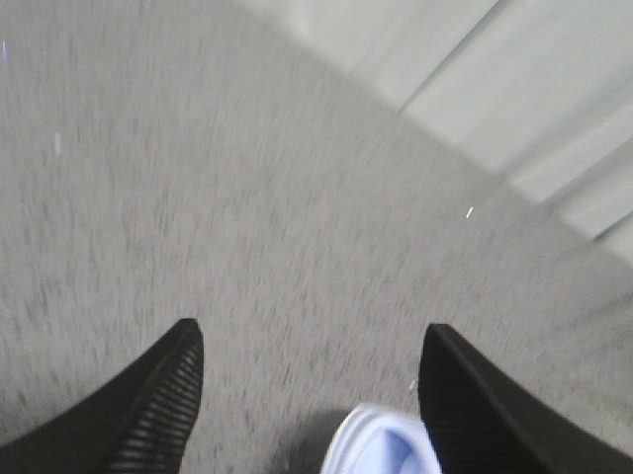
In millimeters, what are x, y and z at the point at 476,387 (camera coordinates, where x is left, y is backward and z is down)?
(-28, -86, 30)

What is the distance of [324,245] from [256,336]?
9.5cm

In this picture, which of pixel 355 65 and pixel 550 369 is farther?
pixel 355 65

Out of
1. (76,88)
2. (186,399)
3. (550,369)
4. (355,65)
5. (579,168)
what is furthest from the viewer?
(579,168)

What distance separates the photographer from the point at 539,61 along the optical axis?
50.7 cm

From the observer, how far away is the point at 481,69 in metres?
0.507

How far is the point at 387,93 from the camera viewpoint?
0.530 meters

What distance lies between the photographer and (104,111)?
0.924ft

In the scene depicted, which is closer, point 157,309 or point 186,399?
point 186,399

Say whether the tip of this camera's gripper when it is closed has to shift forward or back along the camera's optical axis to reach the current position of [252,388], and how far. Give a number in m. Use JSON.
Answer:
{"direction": "forward", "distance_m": 0.122}

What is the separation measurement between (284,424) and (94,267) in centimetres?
11.7

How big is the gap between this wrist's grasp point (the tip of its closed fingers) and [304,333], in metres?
0.165

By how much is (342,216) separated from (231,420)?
180mm

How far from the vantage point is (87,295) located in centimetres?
21.6

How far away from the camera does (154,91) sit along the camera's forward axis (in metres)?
0.317

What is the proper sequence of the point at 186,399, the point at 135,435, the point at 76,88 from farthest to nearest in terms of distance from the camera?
the point at 76,88 → the point at 186,399 → the point at 135,435

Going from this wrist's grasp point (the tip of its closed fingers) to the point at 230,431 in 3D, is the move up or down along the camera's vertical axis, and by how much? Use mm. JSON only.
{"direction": "down", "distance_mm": 63}

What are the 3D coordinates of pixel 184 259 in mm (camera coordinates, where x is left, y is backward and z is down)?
(70, -257, 22)

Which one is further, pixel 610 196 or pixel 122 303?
pixel 610 196

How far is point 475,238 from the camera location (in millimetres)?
483

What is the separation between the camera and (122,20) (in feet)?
1.097

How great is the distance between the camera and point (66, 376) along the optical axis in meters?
0.193

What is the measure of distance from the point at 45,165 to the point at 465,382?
8.85 inches

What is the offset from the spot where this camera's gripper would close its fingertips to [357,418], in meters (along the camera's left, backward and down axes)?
(-0.019, -0.107, 0.059)

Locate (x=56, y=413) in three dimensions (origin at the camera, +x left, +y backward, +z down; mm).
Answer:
(98, -184, 74)

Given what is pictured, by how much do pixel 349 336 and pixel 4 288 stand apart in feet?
0.600
